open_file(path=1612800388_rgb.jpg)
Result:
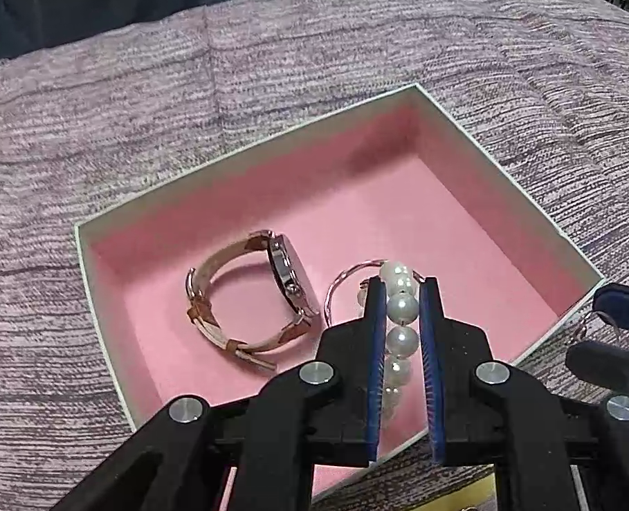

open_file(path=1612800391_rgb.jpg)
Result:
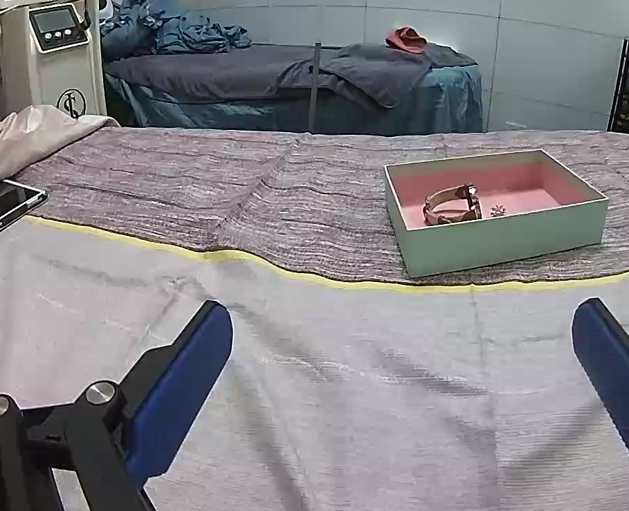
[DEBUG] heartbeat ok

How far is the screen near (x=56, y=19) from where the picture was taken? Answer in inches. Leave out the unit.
44.6

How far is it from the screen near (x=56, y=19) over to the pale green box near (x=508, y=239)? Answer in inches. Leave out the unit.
61.7

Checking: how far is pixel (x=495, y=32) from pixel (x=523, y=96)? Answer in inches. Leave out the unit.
10.7

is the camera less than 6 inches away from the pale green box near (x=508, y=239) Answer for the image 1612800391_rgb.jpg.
nope

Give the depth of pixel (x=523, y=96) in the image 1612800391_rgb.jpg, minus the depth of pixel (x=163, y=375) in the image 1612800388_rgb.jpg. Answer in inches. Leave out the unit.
46.7

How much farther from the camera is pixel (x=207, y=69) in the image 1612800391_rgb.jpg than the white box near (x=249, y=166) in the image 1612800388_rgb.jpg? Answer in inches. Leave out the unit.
46.1

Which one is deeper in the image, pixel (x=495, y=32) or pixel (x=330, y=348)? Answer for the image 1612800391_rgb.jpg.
pixel (x=495, y=32)

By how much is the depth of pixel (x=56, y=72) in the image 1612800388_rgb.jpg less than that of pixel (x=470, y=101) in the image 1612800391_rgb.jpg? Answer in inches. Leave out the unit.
35.7

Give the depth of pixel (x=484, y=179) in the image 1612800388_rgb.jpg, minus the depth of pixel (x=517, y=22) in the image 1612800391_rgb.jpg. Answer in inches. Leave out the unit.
-41.5

